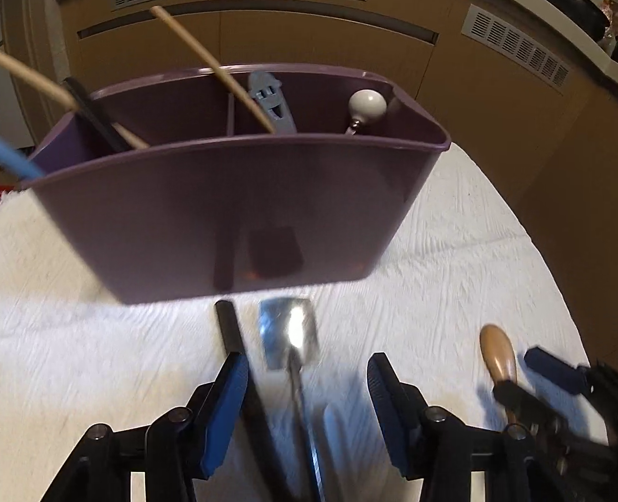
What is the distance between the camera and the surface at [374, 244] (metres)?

It's 0.158 m away.

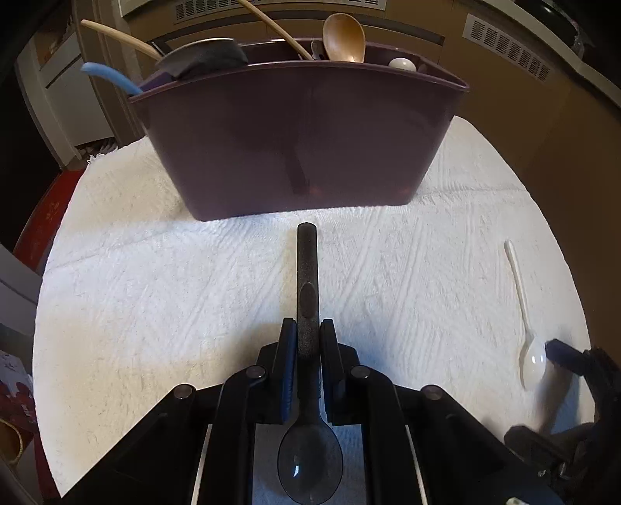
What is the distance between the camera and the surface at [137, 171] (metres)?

It's 0.193 m away.

